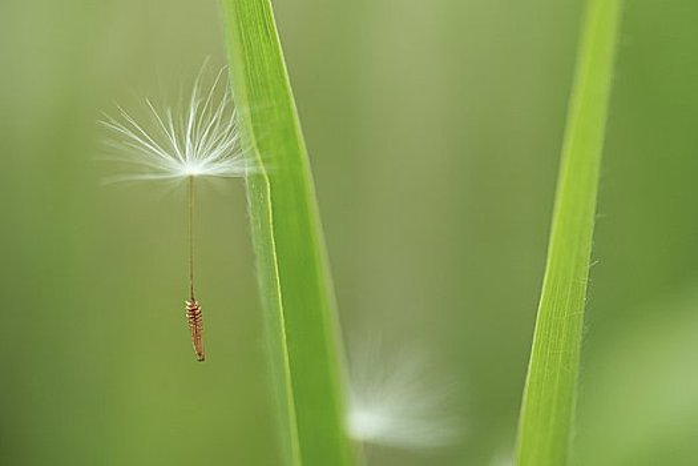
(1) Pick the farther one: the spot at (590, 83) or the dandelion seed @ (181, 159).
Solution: dandelion seed @ (181, 159)
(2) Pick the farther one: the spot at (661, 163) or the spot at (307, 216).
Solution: spot at (661, 163)
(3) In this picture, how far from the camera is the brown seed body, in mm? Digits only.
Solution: 93
